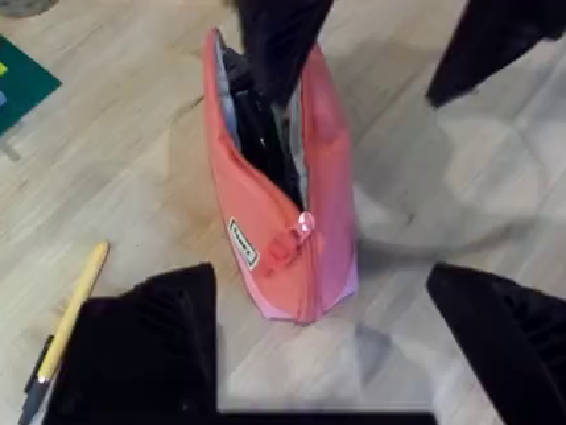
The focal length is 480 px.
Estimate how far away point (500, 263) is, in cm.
37.4
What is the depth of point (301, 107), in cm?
33.6
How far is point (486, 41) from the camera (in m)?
0.230
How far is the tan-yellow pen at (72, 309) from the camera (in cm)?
34.5
